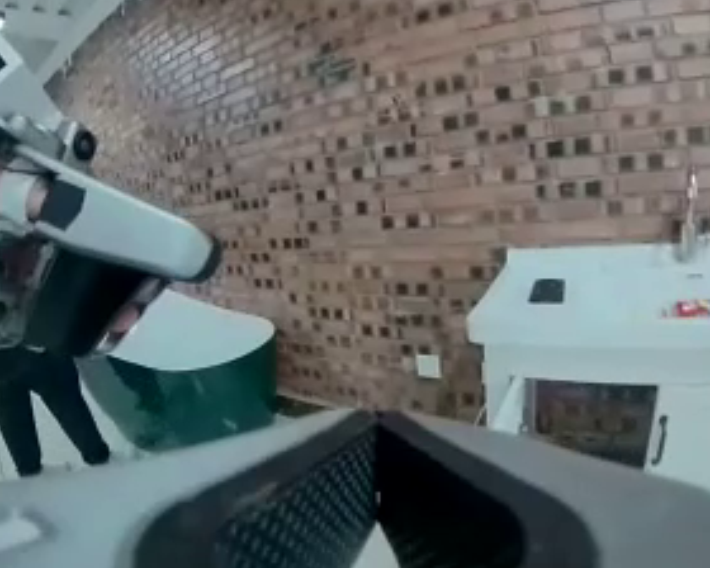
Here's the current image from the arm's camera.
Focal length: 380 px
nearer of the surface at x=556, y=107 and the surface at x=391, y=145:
The surface at x=556, y=107.
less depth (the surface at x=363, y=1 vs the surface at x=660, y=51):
The surface at x=660, y=51.
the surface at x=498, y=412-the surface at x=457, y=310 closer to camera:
The surface at x=498, y=412.
